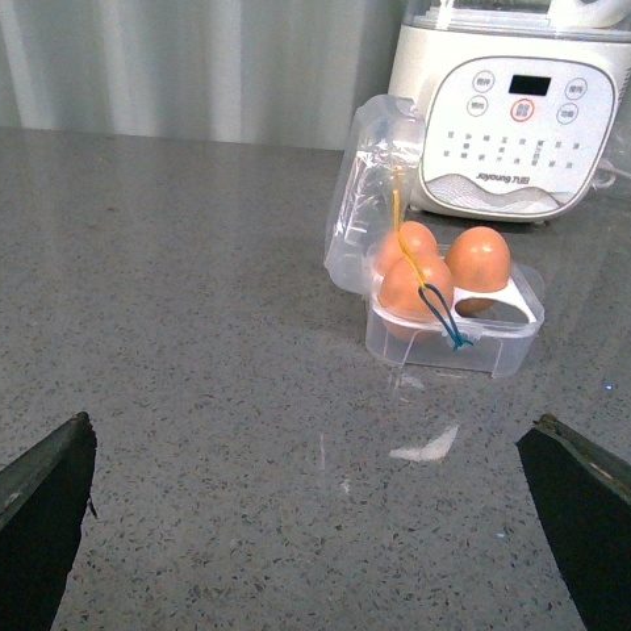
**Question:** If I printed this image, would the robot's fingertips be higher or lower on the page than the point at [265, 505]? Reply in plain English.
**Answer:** In the image, the robot's fingertips appear higher than the point at [265, 505].

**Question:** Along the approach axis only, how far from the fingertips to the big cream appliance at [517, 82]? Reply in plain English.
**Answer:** Counting only the direction the gripper points, the big cream appliance at [517, 82] is ahead of the jaw tips by 39.9cm.

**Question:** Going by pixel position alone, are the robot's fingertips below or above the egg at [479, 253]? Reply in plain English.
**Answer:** The robot's fingertips appear below the egg at [479, 253] in the picture.

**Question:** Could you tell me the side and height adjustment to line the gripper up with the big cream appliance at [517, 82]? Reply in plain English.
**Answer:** For the TCP to aim directly at the big cream appliance at [517, 82], the required in-plane correction is 20.6cm right and 2.7cm up.

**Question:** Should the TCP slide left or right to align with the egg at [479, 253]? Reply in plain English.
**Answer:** Relative to the gripper, the egg at [479, 253] is on the right.

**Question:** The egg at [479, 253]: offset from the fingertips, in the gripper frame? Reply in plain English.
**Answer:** In the tool frame, the offset from the fingertips to the egg at [479, 253] is 12.9cm right, 5.7cm down and 23.0cm forward.

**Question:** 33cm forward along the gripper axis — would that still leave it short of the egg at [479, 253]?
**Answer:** No

